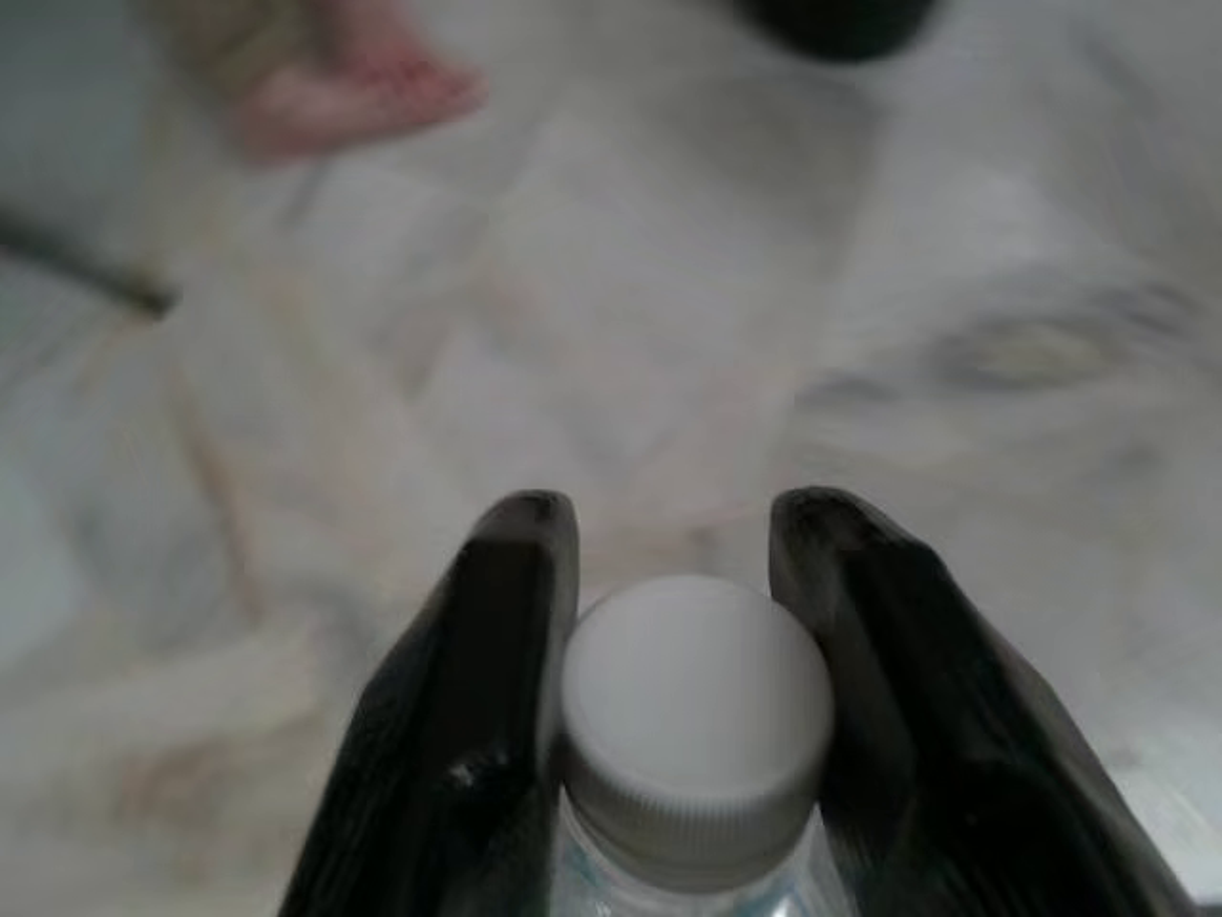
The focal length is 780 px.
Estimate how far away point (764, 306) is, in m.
0.793
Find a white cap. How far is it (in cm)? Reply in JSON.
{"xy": [697, 686], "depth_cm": 7.5}
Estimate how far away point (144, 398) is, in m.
0.804
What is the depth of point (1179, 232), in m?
0.815
